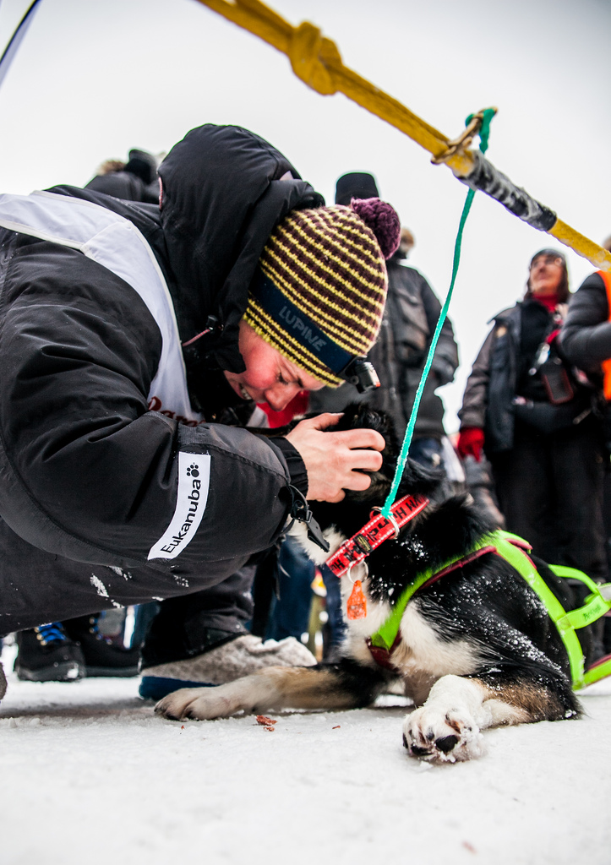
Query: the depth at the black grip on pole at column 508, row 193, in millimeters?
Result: 792 mm
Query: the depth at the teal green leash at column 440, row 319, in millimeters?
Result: 882 mm
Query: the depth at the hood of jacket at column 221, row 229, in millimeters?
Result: 1062 mm
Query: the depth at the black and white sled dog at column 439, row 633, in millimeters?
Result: 1125 mm
